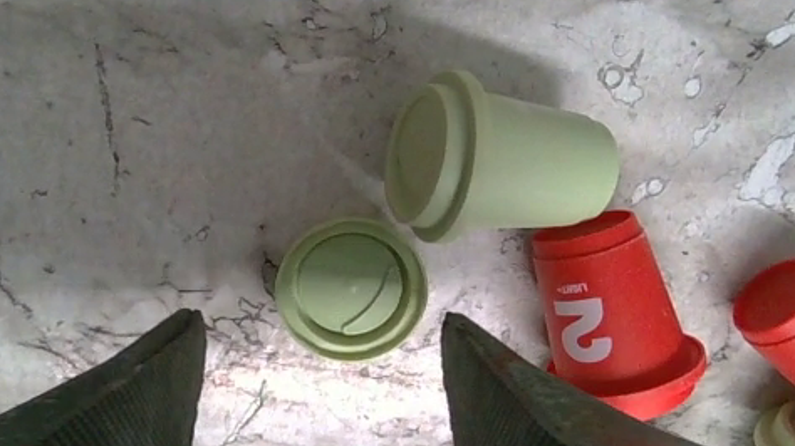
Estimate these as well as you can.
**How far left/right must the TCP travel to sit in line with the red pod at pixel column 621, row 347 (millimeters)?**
71 right

